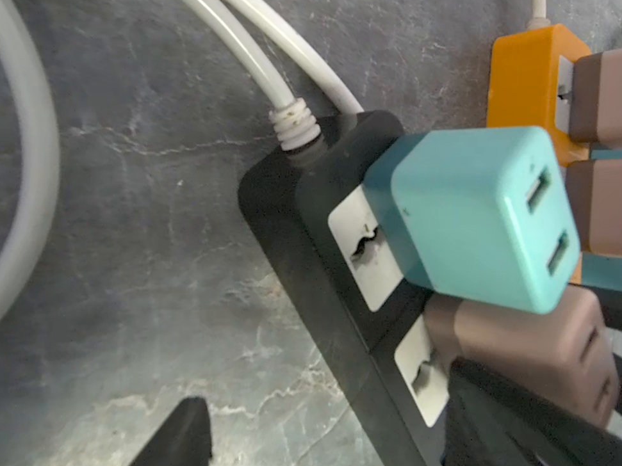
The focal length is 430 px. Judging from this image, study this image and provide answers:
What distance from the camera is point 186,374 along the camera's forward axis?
13.3cm

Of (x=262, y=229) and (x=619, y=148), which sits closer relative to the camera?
(x=262, y=229)

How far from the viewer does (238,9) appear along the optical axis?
125mm

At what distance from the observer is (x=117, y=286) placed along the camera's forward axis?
0.119 metres

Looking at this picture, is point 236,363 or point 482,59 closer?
point 236,363

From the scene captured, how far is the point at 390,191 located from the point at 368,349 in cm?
4.7

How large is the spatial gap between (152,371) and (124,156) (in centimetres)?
5.6

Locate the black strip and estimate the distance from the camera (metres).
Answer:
(296, 238), 0.121 metres

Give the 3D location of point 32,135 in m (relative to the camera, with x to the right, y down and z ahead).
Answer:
(-0.060, -0.020, 0.093)

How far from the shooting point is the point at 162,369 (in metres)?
0.129

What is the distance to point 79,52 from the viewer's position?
106 millimetres

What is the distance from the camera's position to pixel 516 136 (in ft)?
0.323

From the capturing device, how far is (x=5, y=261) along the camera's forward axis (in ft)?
0.304

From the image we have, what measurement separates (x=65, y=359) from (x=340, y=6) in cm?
13.7

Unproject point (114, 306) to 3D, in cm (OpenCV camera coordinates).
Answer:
(-5.2, 1.8, 11.9)

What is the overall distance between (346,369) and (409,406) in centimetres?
2.2

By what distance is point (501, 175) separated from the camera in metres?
0.092
